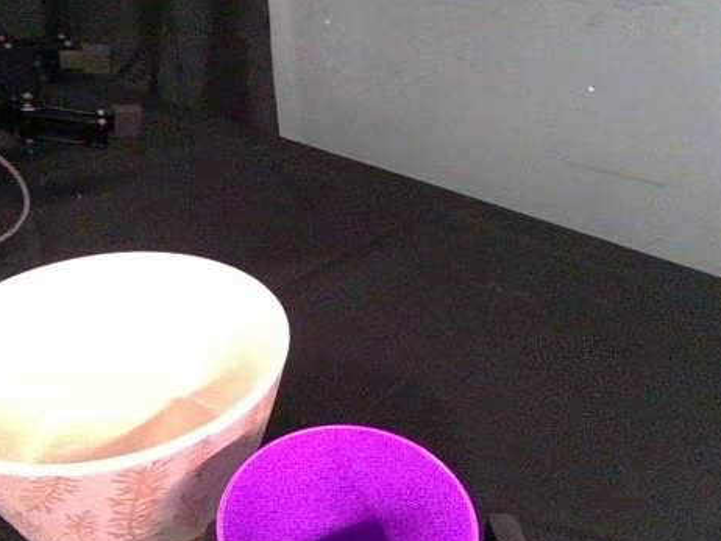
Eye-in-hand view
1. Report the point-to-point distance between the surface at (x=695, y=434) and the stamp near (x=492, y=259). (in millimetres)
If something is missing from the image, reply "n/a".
n/a
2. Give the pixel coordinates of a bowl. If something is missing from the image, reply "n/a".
(x=103, y=482)
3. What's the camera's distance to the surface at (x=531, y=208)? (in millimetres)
Estimated at 836 mm.
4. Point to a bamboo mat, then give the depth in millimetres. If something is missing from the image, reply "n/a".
n/a
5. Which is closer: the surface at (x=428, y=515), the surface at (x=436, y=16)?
The surface at (x=428, y=515) is in front.
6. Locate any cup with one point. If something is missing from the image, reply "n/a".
(x=351, y=521)
